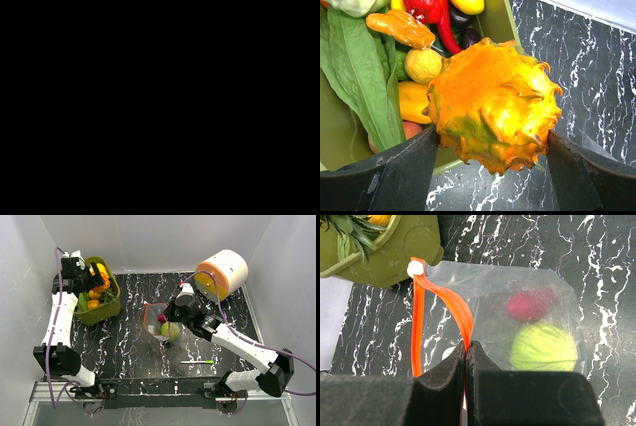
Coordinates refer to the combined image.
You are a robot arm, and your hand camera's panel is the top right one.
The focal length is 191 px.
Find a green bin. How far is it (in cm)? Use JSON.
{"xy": [498, 31], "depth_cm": 30.9}
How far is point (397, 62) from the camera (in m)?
0.296
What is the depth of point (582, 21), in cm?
51.7
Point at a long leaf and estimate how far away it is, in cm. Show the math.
Location: (360, 74)
Endpoints: (326, 78), (395, 71)
Apparent span = sqrt((395 - 326)^2 + (78 - 71)^2) = 69 px
Real span: about 8.9 cm
Distance = focal length * real span / apparent span = 191 * 8.9 / 69 = 24.6 cm
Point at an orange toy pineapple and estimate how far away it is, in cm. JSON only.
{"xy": [494, 101], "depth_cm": 10.9}
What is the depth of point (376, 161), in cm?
8.1
